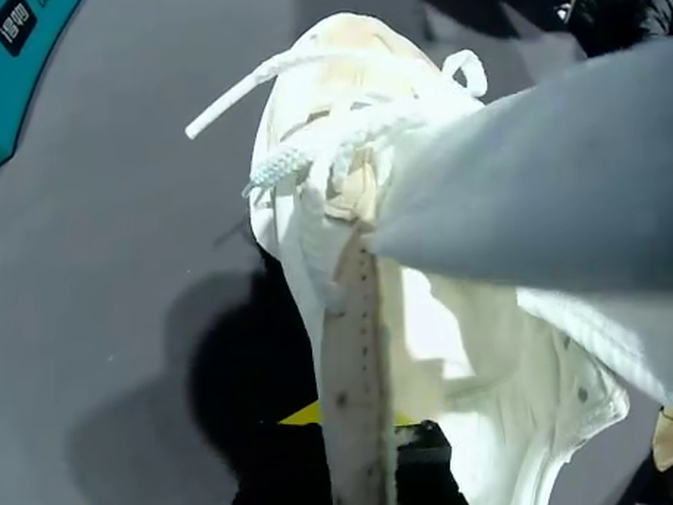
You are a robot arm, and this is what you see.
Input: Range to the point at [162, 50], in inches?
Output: 6.4 in, roughly.
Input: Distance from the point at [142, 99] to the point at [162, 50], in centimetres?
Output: The distance is about 4.7 cm.
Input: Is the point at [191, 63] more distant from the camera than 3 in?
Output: Yes.
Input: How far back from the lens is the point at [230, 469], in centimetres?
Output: 13.0 cm from the camera.
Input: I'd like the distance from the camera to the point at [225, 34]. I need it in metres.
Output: Its depth is about 0.171 m.
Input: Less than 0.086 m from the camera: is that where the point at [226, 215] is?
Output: No.
